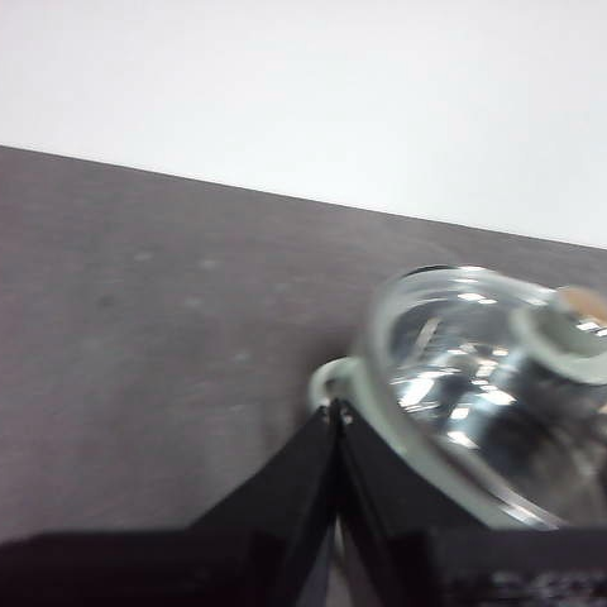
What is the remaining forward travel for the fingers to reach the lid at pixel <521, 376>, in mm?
240 mm
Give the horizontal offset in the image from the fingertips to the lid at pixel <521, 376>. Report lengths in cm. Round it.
13 cm to the right
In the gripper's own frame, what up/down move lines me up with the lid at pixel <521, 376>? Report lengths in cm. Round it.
11 cm down
